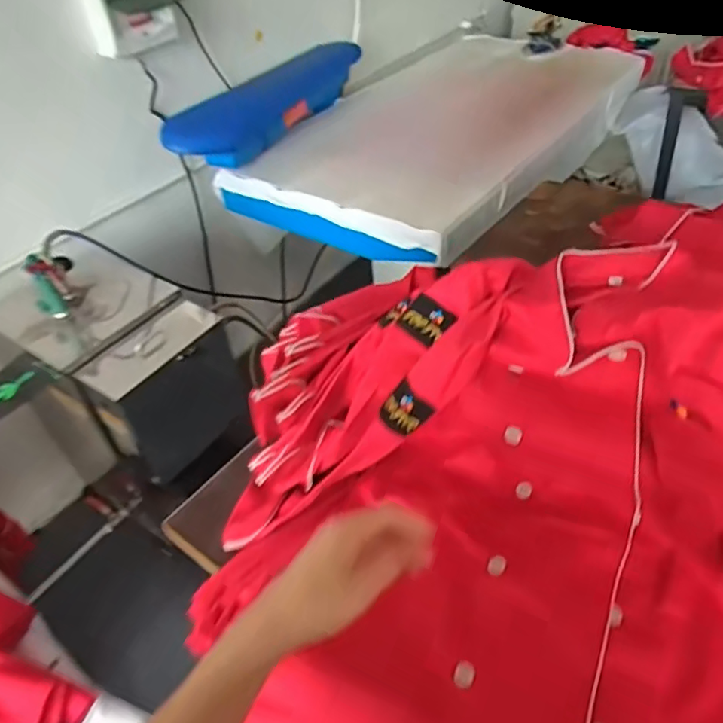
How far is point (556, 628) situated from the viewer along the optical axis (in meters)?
0.550

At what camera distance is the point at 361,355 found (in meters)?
0.668

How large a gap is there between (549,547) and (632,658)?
0.130 metres

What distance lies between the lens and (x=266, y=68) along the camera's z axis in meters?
1.802

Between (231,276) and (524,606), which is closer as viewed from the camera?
(524,606)

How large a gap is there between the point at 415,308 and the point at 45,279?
834mm

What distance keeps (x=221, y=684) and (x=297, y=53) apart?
76.39 inches

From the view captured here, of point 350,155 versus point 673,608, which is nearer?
point 673,608

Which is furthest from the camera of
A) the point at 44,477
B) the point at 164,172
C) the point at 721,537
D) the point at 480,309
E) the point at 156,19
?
the point at 164,172

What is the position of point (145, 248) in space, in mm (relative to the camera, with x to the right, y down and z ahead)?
(-665, -347, 1733)

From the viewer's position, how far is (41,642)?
92.8 cm

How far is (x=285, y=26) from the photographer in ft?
5.869

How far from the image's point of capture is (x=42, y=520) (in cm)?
169.7

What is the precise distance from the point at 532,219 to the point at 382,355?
762 mm

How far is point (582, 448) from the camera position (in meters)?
0.637

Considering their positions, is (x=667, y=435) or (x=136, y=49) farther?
(x=136, y=49)

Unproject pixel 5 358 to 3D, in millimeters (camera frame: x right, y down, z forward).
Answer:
(-908, -9, 1435)

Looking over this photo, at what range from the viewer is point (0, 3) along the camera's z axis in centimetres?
107.2

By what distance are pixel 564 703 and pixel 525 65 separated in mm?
2024

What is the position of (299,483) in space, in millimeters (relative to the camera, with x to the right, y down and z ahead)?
(-81, 160, 737)

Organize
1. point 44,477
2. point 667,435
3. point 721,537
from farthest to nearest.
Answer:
1. point 44,477
2. point 667,435
3. point 721,537

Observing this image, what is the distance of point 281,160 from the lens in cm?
166.2

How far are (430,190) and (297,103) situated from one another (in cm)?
51.8
